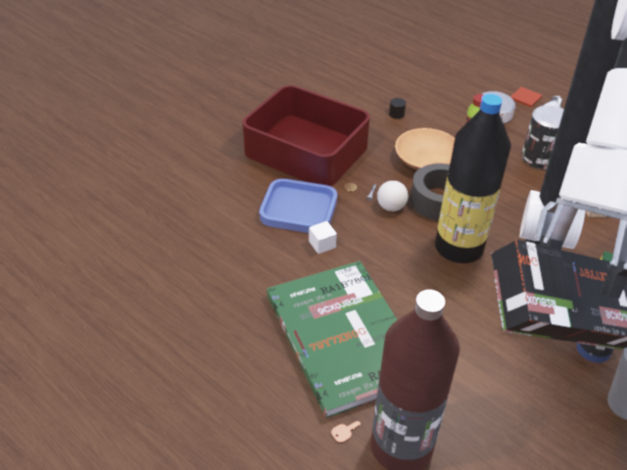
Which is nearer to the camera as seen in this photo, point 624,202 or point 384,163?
point 624,202

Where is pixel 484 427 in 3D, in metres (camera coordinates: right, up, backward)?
(0.245, -0.276, -1.014)

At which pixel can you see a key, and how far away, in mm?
(343, 432), 1002 mm

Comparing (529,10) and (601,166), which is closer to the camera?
(601,166)

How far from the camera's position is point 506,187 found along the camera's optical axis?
4.573 ft

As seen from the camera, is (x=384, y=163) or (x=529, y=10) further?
(x=529, y=10)

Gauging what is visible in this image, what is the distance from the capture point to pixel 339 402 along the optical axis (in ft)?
3.34

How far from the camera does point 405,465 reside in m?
0.94

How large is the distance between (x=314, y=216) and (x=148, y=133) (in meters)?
0.44

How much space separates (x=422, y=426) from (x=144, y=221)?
676 millimetres

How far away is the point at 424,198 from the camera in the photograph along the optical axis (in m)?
1.30

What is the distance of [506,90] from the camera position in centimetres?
164.2

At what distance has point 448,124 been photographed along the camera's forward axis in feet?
5.06

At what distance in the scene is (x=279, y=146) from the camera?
1376 millimetres

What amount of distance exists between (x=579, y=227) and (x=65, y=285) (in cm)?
83.1

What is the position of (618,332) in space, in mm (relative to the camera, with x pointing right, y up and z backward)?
(315, -101, -731)

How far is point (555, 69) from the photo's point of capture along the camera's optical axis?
1.71 meters

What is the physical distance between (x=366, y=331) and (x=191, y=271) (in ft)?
1.07

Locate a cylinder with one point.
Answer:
(397, 108)
